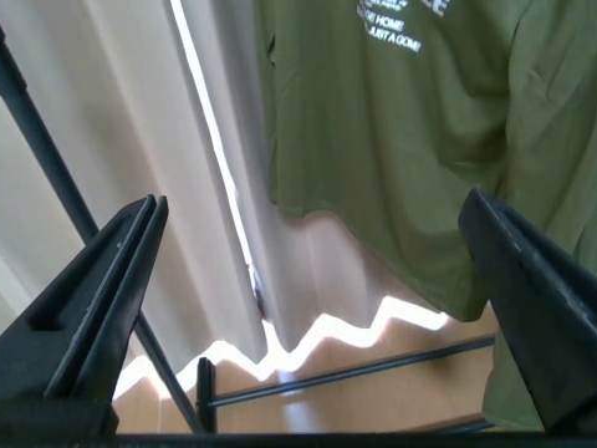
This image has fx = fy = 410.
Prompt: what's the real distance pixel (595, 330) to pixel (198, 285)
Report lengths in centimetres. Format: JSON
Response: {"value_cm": 82.0}

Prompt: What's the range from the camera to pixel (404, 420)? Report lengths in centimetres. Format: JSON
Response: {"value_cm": 82.5}

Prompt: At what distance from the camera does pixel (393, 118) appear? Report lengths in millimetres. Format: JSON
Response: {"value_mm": 433}

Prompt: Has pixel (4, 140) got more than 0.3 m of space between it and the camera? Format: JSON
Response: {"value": true}

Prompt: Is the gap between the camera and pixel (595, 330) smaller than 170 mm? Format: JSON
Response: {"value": true}

